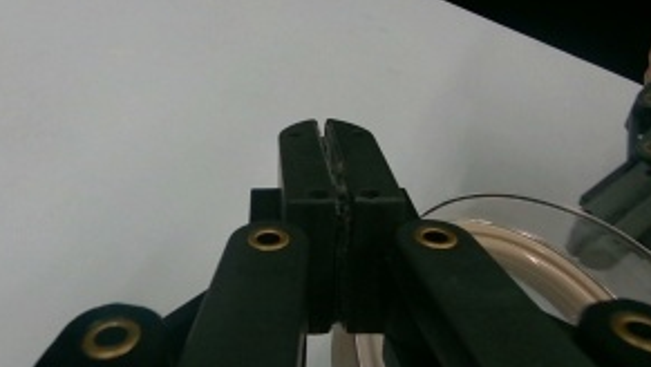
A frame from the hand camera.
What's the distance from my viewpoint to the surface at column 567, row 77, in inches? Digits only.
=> 16.8
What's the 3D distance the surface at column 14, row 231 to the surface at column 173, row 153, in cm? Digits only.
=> 8.3
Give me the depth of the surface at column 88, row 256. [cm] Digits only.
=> 19.6
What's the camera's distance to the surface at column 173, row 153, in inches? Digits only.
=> 9.8
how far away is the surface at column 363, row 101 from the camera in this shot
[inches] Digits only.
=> 12.9
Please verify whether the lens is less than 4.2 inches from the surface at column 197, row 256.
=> no
